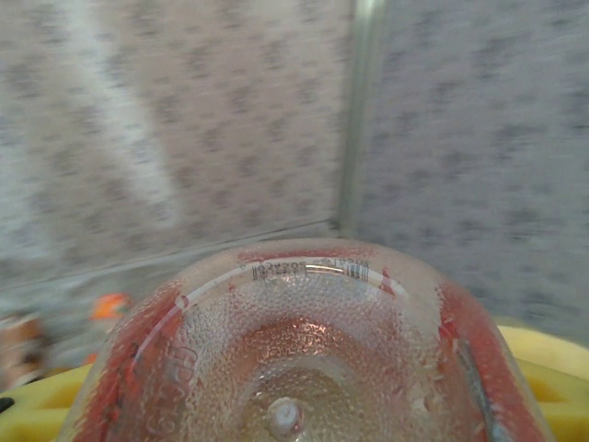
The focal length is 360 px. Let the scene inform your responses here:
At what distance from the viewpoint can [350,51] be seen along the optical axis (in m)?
0.583

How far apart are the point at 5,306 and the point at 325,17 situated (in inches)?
28.88

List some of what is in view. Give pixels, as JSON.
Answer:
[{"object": "held bottle", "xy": [304, 322]}]

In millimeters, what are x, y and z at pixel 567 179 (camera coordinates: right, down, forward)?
(240, -37, 314)

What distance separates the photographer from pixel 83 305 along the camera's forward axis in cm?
63.6

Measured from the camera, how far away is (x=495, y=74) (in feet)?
1.190

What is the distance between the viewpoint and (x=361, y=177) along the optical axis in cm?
71.6

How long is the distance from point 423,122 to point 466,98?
8.6 cm

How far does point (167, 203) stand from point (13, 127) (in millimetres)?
251

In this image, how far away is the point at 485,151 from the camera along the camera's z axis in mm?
397

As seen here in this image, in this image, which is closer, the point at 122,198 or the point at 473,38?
the point at 473,38

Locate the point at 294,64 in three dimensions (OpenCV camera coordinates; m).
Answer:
(-0.001, -0.251, 0.575)

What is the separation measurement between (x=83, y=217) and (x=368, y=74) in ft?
1.806

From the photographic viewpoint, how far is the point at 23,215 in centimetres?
59.6

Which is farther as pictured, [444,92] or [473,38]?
[444,92]

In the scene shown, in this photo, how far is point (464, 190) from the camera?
0.444m

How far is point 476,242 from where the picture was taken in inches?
17.38

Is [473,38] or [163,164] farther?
[163,164]
